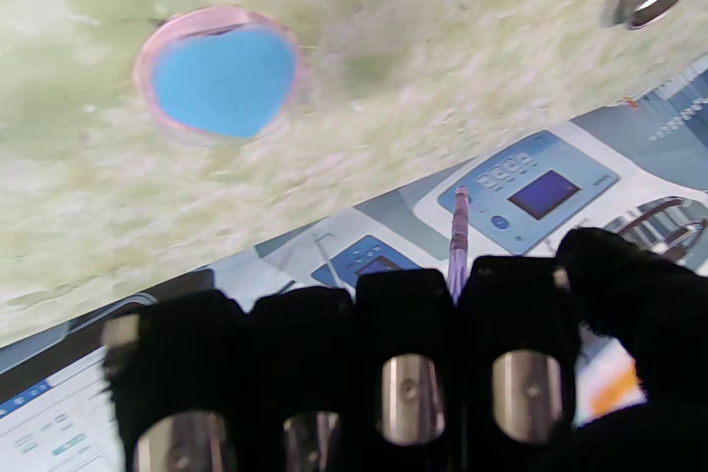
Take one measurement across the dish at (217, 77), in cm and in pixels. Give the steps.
True size: about 8.8 cm
Edges: (142, 47), (293, 94)
Size in pixels = sqrt((293 - 142)^2 + (94 - 47)^2) = 158 px
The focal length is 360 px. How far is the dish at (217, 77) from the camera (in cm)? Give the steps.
Distance = focal length * true size / size in pixels = 360 * 8.8 / 158 = 20.1 cm
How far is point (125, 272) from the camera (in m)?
0.33
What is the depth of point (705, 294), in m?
0.06
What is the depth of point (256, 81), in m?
0.21
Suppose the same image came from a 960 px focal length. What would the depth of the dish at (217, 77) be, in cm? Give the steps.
Distance = focal length * true size / size in pixels = 960 * 8.8 / 158 = 53.5 cm
